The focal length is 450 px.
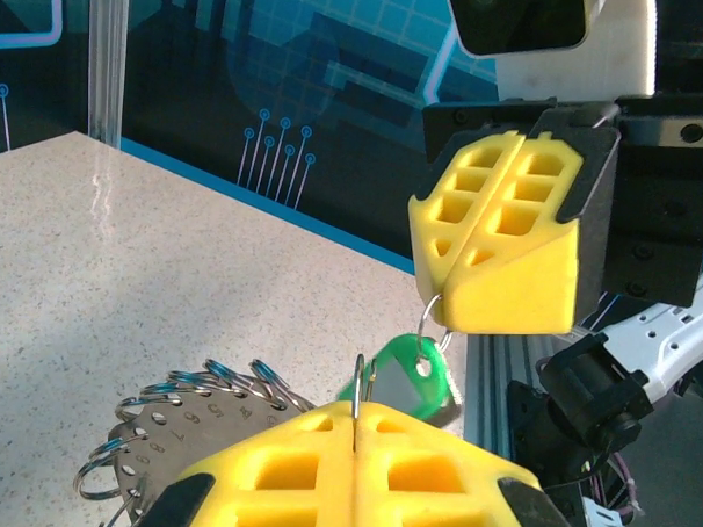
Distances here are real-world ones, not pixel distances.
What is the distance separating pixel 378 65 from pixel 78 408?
1.816 feet

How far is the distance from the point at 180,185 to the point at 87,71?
239 mm

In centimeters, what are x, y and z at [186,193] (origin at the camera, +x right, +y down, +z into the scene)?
(-25.7, -10.9, 69.8)

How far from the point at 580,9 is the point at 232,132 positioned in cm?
68.6

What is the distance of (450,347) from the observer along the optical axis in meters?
0.595

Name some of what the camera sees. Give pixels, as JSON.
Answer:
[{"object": "keyring", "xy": [169, 431]}, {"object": "key", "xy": [401, 373]}]

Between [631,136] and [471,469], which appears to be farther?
[631,136]

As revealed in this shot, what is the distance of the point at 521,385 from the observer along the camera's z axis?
56.5 cm

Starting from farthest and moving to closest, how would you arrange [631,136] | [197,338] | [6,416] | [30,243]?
[30,243] > [197,338] > [6,416] > [631,136]

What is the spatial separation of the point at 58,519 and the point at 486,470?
35.6 cm

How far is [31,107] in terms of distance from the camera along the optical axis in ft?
2.110

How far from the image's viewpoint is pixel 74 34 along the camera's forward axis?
66.1 centimetres

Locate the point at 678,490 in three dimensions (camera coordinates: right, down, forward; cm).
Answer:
(37.6, 26.1, 51.8)

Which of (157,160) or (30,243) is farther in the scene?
(157,160)

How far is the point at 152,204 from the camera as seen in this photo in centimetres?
64.1

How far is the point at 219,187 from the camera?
769 mm

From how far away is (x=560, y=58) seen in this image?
0.158 metres

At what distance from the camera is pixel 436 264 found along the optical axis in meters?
0.121
